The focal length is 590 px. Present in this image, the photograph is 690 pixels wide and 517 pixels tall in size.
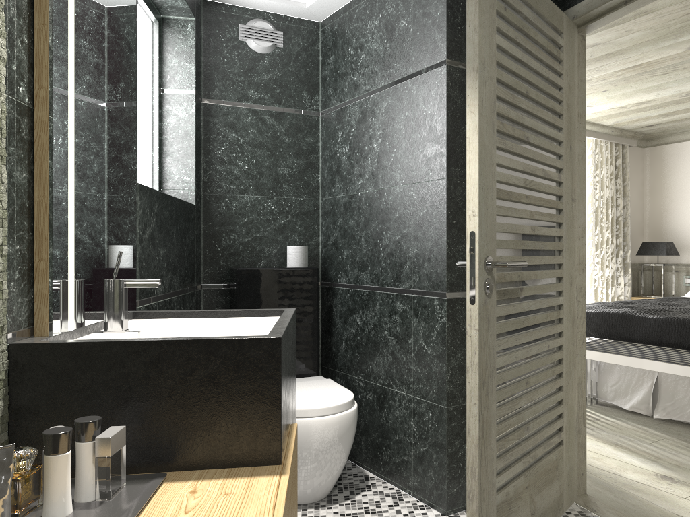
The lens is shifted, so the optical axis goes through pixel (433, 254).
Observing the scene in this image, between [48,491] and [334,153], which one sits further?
[334,153]

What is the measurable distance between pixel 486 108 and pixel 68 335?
5.02 ft

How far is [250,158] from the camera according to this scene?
12.1 feet

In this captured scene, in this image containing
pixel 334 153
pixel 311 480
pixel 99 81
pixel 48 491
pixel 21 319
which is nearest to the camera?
pixel 48 491

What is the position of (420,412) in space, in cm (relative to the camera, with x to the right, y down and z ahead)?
(-7, 81, 300)

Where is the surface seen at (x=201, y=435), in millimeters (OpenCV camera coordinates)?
(-570, 446, 1449)

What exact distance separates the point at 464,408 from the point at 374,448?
749mm

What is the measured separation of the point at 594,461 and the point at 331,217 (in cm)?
223

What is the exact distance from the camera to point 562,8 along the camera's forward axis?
3062 millimetres

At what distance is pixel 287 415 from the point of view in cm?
172

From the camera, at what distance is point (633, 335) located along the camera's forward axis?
4.74 metres

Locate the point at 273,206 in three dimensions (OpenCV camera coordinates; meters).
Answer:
(-1.02, -0.30, 3.75)

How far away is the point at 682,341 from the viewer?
440 centimetres

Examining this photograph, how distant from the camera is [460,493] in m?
2.88

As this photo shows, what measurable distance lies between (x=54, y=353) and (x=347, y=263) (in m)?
2.25

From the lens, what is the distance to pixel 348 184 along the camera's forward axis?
11.8ft

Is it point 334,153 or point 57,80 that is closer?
point 57,80

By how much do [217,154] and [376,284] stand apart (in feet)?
4.21

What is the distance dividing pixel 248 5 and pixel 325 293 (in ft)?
6.09

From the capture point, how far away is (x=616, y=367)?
4828 mm

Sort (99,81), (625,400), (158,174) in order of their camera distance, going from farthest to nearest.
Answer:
(625,400) → (158,174) → (99,81)

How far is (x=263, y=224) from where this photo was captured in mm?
3721

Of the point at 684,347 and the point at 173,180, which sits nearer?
the point at 173,180
